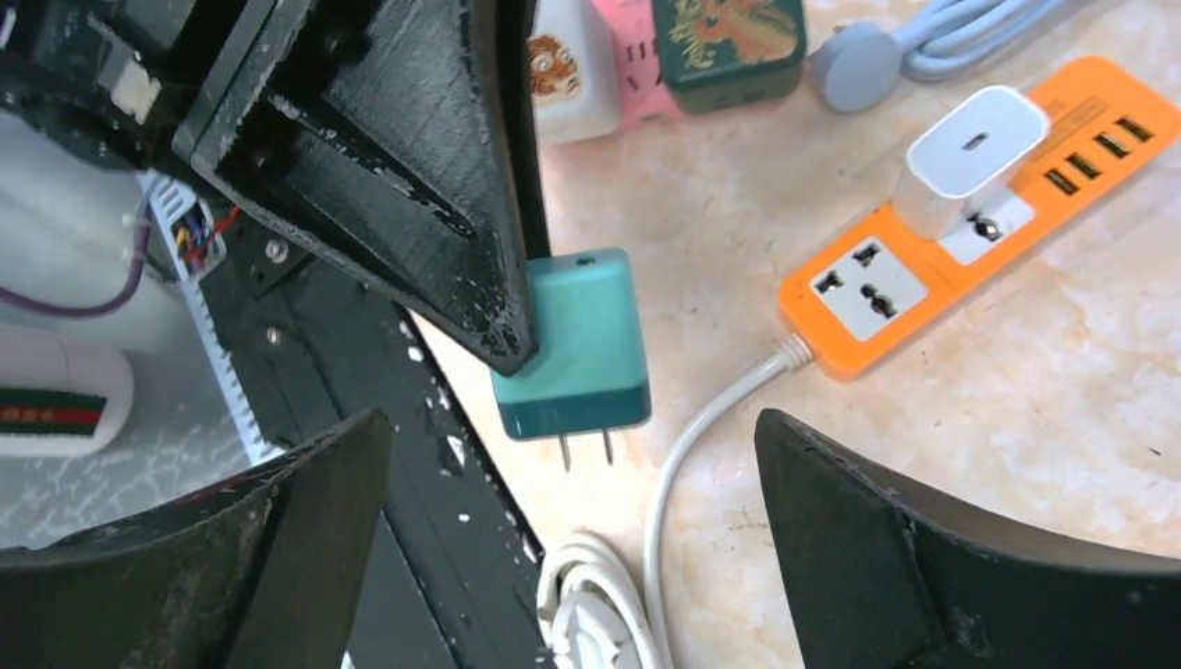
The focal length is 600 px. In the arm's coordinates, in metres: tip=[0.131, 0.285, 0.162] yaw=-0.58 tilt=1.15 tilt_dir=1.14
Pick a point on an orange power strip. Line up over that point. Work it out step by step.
Orange power strip: at (892, 286)
Spot straight below the gripper: (587, 426)
Offset right in the image ≈ 0.096 m
Offset up in the image ≈ 0.065 m
Image right, in the arm's axes = (cos(yaw), sin(yaw)) = (cos(-0.58), sin(-0.58)) = (0.836, -0.548)
Image up, in the arm's axes = (-sin(yaw), cos(yaw)) = (0.548, 0.836)
Move = offset right × image right + offset up × image up = 0.096 × (0.836, -0.548) + 0.065 × (0.548, 0.836) = (0.116, 0.002) m
Target = tip + move = (0.131, 0.285) + (0.116, 0.002) = (0.247, 0.287) m
Distance to move = √(0.116² + 0.002²) = 0.116 m
Lined up before moving (within 0.02 m)? 0.116 ≥ 0.02, so no
